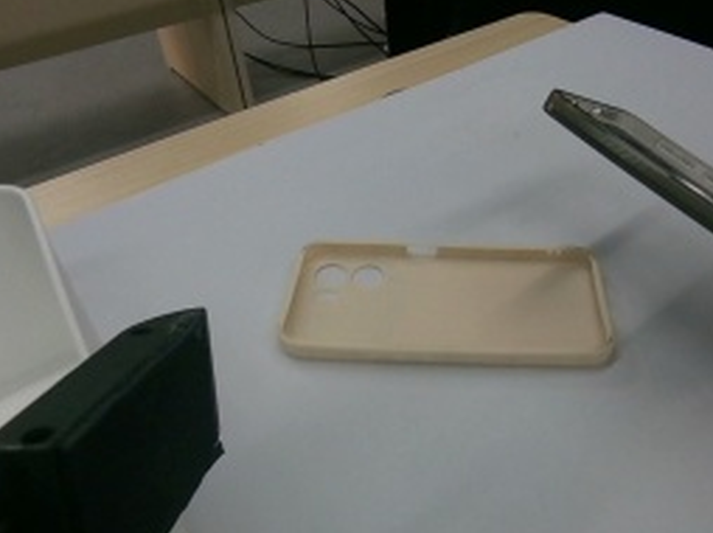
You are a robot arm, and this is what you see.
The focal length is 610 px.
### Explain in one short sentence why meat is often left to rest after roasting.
Resting helps the meat hold on to its juices when it is sliced.

### What is the distance between the camera and the object seen at (708,208)? Measure in centimetres. Reply in plain English.
Somewhere near 24 centimetres.

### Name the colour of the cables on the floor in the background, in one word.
Black

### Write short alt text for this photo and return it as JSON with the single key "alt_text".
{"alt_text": "An empty phone case lying on a pale tabletop, seen from a gripper's camera"}

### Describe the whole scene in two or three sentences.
A beige phone case lies open side up on a pale, smooth tabletop with a light wooden edge. Dark objects reach in from the lower left and the upper right, and part of a white container shows at the left. Behind the table there is a grey floor with wooden furniture and some loose black cables.

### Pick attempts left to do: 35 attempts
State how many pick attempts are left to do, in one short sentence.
There are 35 attempts left to do.

### How far does the camera sit from the beige case seen at (444,307)? Measure in centimetres. Reply in plain English.
Maybe 33 centimetres.

